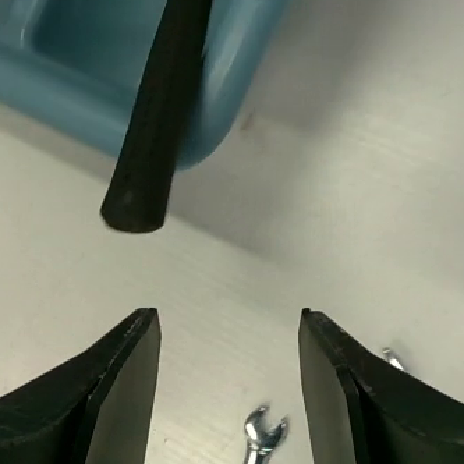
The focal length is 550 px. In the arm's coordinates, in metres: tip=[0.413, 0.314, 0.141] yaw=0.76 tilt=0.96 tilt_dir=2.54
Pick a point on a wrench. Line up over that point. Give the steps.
Wrench: at (264, 441)
Going straight down, the gripper lands at: (305, 304)
Offset right in the picture ≈ -0.022 m
Offset up in the picture ≈ -0.068 m
Picture right, in the arm's axes = (cos(yaw), sin(yaw)) = (cos(0.76), sin(0.76)) = (0.725, 0.689)
Picture up, in the arm's axes = (-sin(yaw), cos(yaw)) = (-0.689, 0.725)
Move = offset right · picture right + offset up · picture up = -0.022 · (0.725, 0.689) + (-0.068) · (-0.689, 0.725) = (0.031, -0.064) m
New position = tip + move = (0.413, 0.314) + (0.031, -0.064) = (0.444, 0.250) m
Distance to move = √(0.031² + (-0.064)²) = 0.071 m
Lined up before moving (within 0.02 m)? 0.071 ≥ 0.02, so no
